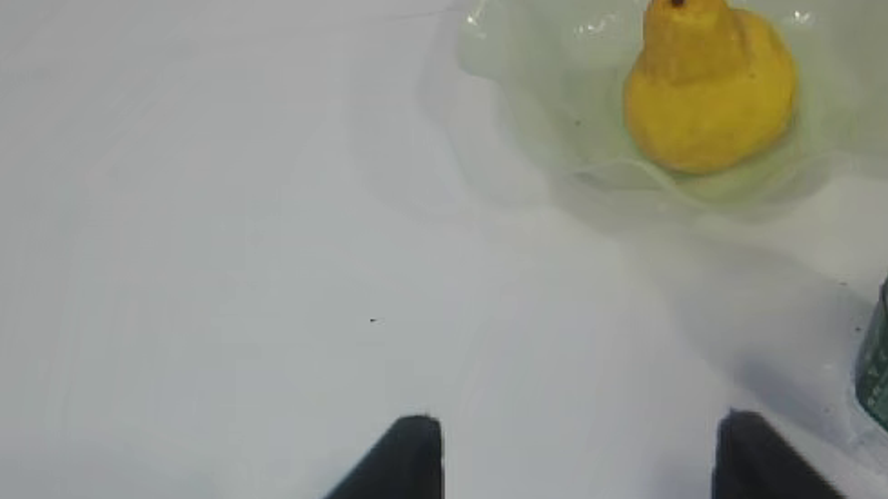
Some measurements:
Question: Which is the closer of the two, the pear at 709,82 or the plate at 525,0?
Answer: The pear.

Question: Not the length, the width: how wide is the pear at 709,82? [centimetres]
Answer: 7 centimetres.

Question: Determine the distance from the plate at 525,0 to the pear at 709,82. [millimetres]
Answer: 117 millimetres.

